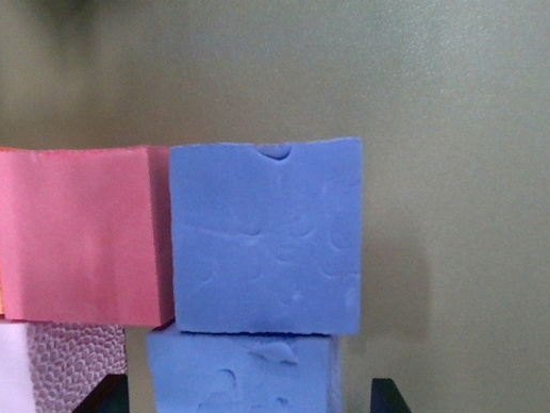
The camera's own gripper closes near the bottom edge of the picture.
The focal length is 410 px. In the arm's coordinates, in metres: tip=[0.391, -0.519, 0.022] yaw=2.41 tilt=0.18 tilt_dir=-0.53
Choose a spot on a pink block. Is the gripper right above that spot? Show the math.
Pink block: pixel (80, 216)
Where the gripper would land: (250, 398)
Gap right in the picture ≈ -0.048 m
Gap up in the picture ≈ 0.075 m
Picture right, in the arm's axes = (cos(yaw), sin(yaw)) = (cos(2.41), sin(2.41)) = (-0.744, 0.668)
Picture up, in the arm's axes = (-sin(yaw), cos(yaw)) = (-0.668, -0.744)
Move = gap right * picture right + gap up * picture up = -0.048 * (-0.744, 0.668) + 0.075 * (-0.668, -0.744) = (-0.014, -0.088) m
Goal = tip + move = (0.391, -0.519) + (-0.014, -0.088) = (0.377, -0.607) m
Length of the move = sqrt((-0.014)^2 + (-0.088)^2) = 0.089 m
Lined up (within 0.02 m)? 0.089 >= 0.02, so no
